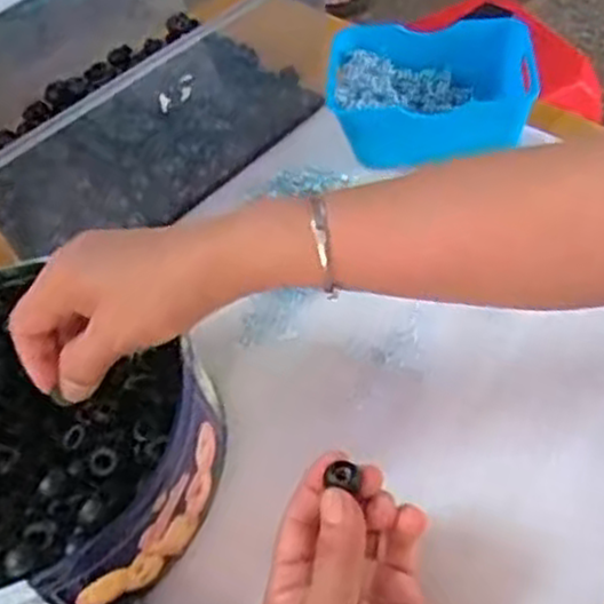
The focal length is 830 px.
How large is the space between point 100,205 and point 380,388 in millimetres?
242

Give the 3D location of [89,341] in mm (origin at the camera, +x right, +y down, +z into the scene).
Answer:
(-97, 16, 415)

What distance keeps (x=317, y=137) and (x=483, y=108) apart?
5.76 inches

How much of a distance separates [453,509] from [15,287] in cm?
28.8

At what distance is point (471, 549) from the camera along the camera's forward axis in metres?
0.456

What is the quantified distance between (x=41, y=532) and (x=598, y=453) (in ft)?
0.951

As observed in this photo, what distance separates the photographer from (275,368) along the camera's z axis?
1.732 feet

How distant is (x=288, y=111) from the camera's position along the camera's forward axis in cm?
67.7

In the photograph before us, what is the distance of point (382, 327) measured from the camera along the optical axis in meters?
0.530

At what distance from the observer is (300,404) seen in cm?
51.2

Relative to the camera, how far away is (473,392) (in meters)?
0.506

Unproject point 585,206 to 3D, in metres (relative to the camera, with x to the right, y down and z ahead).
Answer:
(0.124, -0.041, 0.350)

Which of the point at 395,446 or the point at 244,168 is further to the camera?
the point at 244,168

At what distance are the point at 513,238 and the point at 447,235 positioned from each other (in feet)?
0.099

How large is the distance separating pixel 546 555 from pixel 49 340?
278 mm

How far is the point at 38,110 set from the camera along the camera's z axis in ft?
2.259

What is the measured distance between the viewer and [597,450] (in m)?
0.470

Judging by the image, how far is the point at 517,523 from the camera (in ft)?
1.505

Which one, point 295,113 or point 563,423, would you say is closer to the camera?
point 563,423

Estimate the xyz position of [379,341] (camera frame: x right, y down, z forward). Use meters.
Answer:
(0.050, 0.023, 0.526)
